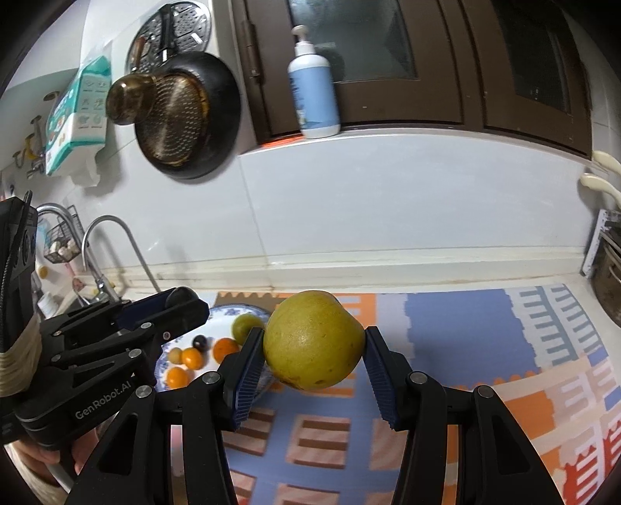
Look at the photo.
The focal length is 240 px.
Operator: Tell me how wide the yellow pear is.
A: 4.6 cm
B: 9.7 cm
Robot: A: 4.6 cm
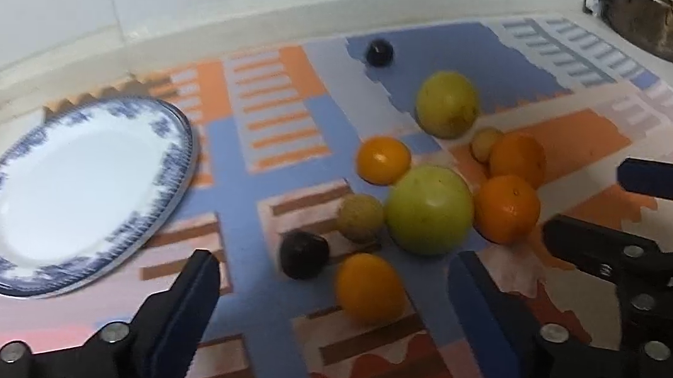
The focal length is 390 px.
Operator: Tell me how wide the yellow fruit seen at 447,104 is.
A: 1.0 cm
B: 4.8 cm
C: 2.2 cm
D: 0.5 cm
Robot: B: 4.8 cm
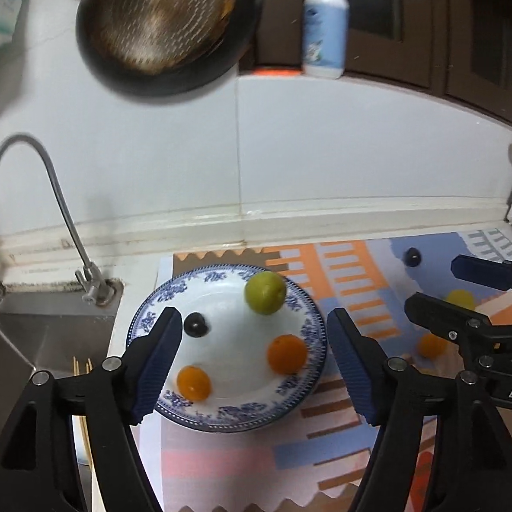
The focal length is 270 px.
Operator: Tell me how wide the smooth green plum is.
A: 4.8 cm
B: 6.8 cm
C: 9.8 cm
Robot: A: 4.8 cm
